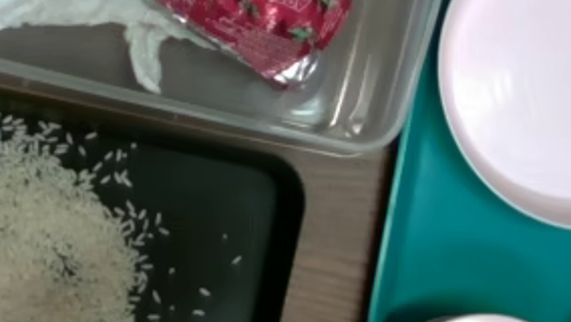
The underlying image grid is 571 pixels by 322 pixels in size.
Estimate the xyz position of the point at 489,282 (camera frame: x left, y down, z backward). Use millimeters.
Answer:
(-122, 73, -393)

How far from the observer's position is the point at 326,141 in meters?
0.333

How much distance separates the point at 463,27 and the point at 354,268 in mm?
154

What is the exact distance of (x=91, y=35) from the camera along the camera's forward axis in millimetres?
360

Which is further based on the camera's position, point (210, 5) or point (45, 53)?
point (45, 53)

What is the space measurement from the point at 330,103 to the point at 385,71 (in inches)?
1.41

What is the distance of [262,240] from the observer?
37.7 centimetres

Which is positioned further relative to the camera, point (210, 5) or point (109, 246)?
point (109, 246)

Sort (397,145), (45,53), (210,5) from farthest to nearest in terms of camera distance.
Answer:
(397,145), (45,53), (210,5)

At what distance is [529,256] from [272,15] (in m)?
0.211

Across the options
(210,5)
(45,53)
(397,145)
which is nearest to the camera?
(210,5)

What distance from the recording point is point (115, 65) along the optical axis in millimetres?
361

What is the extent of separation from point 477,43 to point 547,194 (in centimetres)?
9.9

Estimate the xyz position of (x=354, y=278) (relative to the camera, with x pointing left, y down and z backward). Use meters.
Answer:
(-0.041, 0.069, -0.386)

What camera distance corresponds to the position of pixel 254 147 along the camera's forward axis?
37.5 centimetres

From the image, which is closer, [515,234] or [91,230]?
[91,230]

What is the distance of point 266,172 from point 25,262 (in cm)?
14.4

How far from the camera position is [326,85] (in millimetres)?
380

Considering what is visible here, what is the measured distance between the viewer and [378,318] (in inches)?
15.06

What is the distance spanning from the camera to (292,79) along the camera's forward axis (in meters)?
0.348

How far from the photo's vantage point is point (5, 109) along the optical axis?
0.358 meters

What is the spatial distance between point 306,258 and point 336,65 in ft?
0.373

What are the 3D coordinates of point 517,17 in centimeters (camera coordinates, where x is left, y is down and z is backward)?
(-13.7, -8.5, -38.8)
